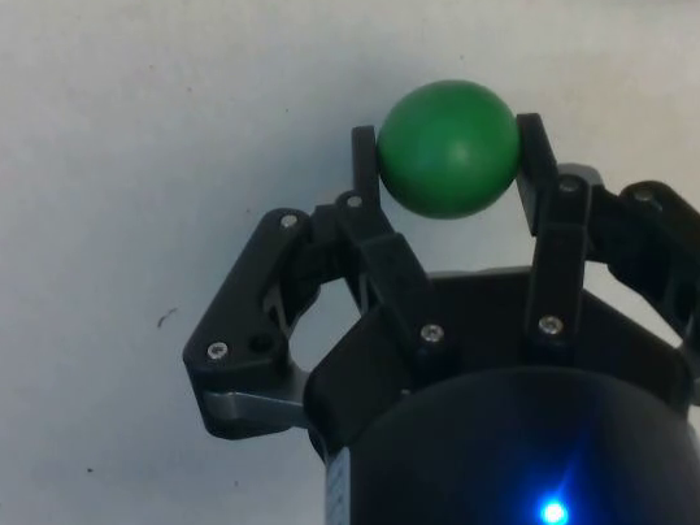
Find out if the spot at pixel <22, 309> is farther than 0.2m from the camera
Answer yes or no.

yes

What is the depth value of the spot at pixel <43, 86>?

0.323m

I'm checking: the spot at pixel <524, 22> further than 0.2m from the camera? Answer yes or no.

yes

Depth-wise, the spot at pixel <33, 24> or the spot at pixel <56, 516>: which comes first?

the spot at pixel <33, 24>

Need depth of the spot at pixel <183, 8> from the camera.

0.303m

